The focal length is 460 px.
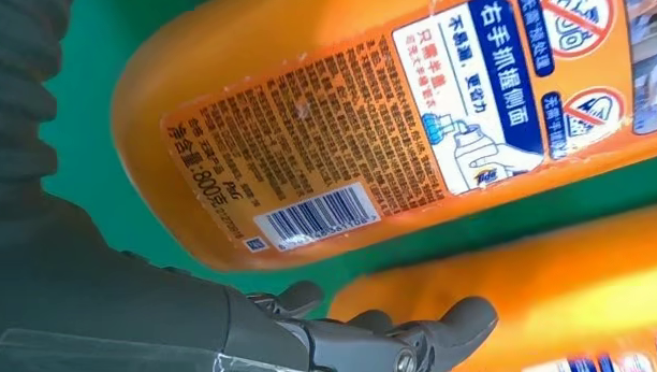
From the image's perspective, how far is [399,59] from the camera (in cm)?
10.6

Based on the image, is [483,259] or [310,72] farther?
[483,259]

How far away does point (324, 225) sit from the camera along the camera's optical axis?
0.130 meters

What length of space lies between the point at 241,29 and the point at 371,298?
12.5cm

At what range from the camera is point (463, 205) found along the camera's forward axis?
0.417 ft

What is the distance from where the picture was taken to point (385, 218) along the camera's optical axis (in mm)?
129

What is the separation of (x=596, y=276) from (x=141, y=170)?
0.152 m

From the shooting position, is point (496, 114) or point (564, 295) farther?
point (564, 295)

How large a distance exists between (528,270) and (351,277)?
0.081 metres

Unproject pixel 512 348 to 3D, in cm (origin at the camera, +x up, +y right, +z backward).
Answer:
(-5.9, 6.7, -16.0)

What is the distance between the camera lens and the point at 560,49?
9.9cm

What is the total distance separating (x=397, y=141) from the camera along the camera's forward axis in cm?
11.5

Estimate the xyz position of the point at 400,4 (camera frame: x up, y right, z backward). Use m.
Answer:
(0.040, 0.016, -0.102)

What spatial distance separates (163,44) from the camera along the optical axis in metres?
0.123

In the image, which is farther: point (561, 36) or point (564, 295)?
point (564, 295)

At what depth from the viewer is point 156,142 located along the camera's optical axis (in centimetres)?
12.4

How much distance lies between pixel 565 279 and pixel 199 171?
13.0 cm

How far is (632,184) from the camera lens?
0.177 metres

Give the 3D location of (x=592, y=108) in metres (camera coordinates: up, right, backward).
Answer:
(0.019, 0.063, -0.105)

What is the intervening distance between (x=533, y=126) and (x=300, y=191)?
61 millimetres
